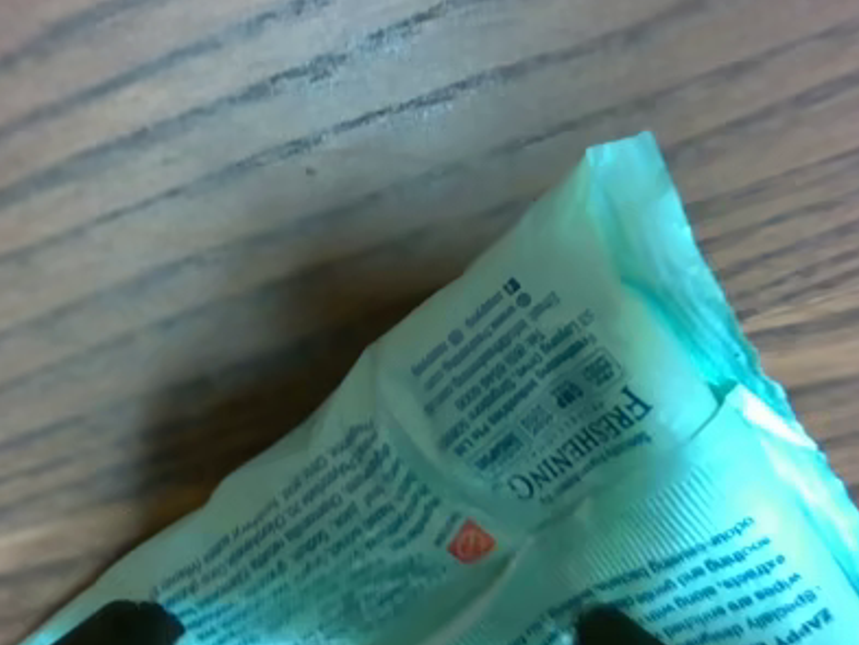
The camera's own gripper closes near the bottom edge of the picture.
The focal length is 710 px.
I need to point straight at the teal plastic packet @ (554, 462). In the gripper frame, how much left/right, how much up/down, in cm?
Right 2.5 cm, up 2.1 cm.
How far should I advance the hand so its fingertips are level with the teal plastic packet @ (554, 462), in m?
Around 0.012 m.
